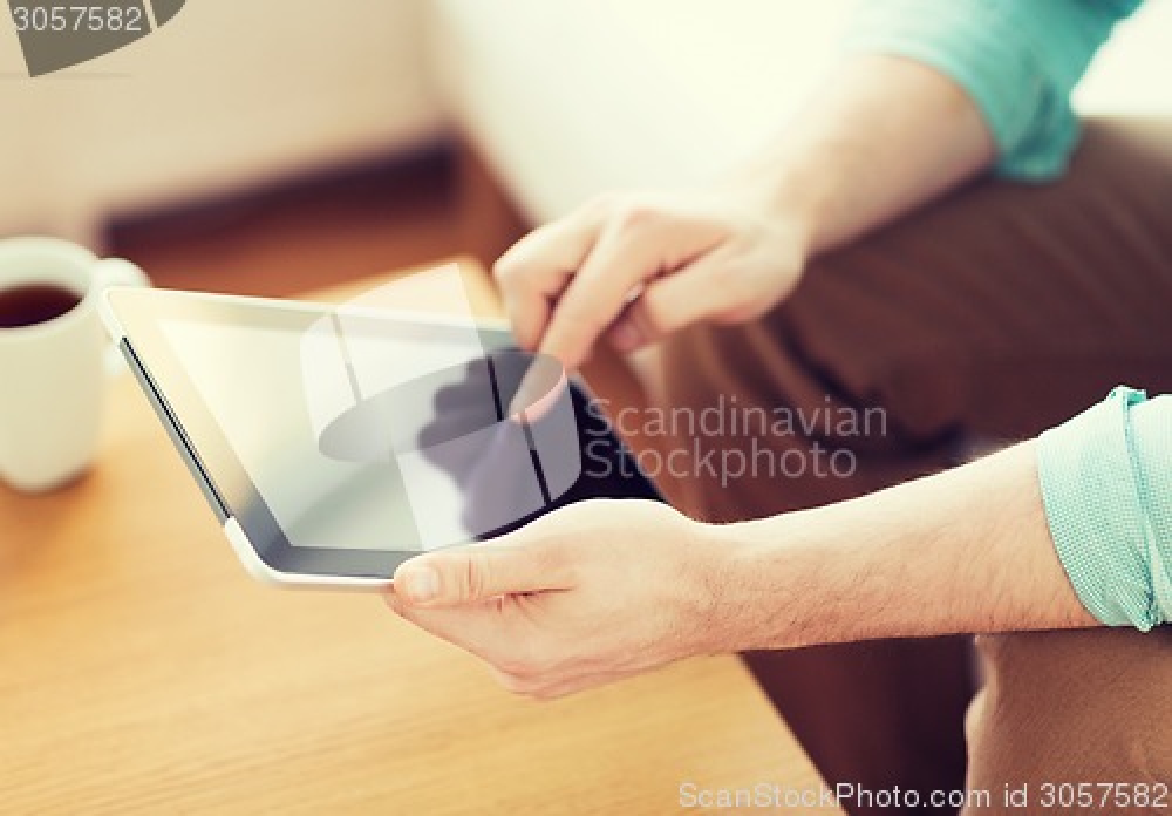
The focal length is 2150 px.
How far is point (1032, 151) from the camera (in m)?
1.059
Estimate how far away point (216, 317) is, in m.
0.877
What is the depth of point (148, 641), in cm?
88.6
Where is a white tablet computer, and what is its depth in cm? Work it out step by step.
Pixel: (362, 430)
Edge pixels: (141, 383), (652, 486)
Size in the image = sqrt((652 - 141)^2 + (486 - 383)^2) = 521 px
Real size ≈ 21.0 cm
Depth = focal length * real size / size in the image = 2150 * 21.0 / 521 = 86.7 cm
